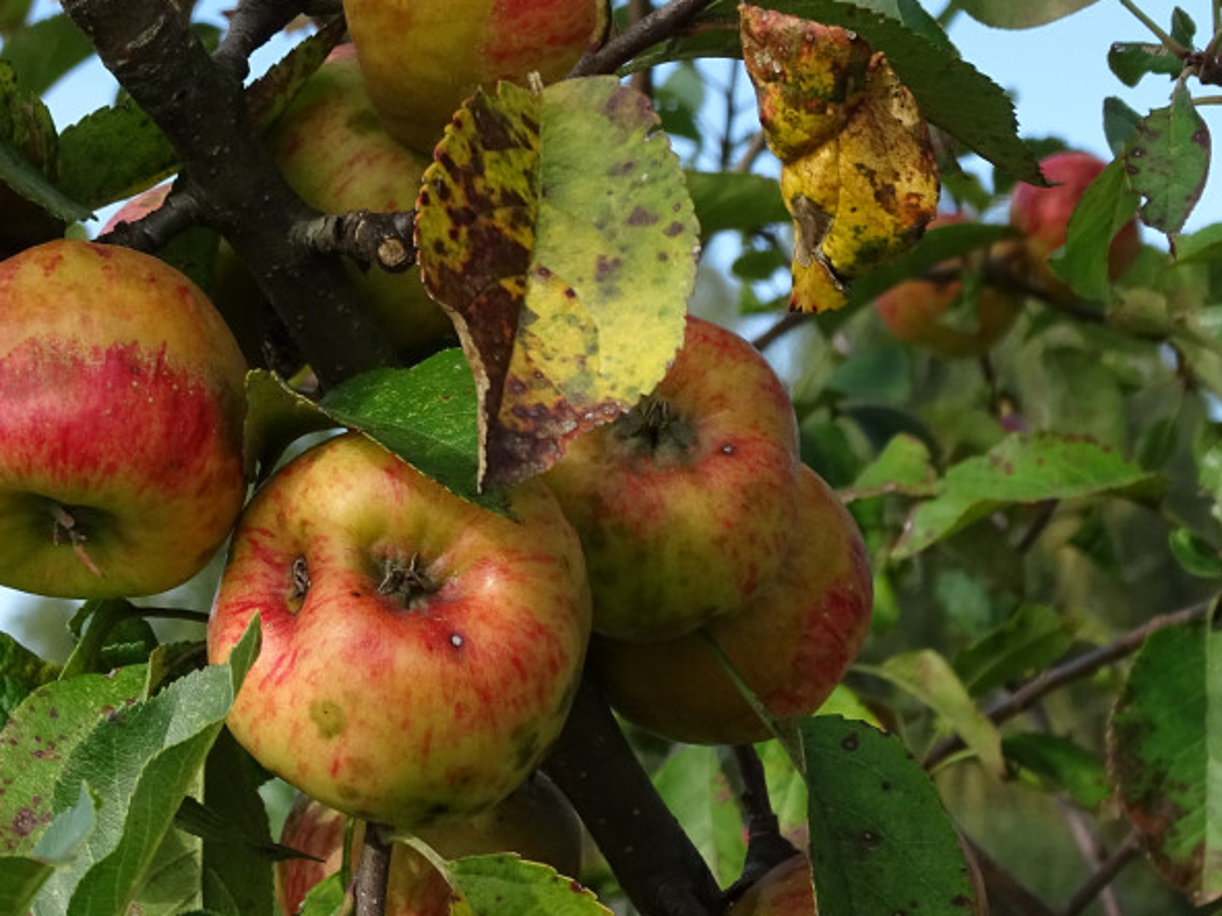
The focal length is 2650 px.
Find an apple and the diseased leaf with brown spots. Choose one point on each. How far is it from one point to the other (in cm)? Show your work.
Apple: at (402, 635), depth ≈ 52.1 cm
Diseased leaf with brown spots: at (559, 261), depth ≈ 49.7 cm
Offset in the image plane ≈ 7.8 cm
Depth offset = 52.1 - 49.7 = 2.4 cm
Total distance = sqrt(offset in the image plane^2 + depth offset^2) = sqrt(7.8^2 + 2.4^2) = 8.2 cm
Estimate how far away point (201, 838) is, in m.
0.581
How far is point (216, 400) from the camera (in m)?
0.545
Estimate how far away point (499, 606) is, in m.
0.526
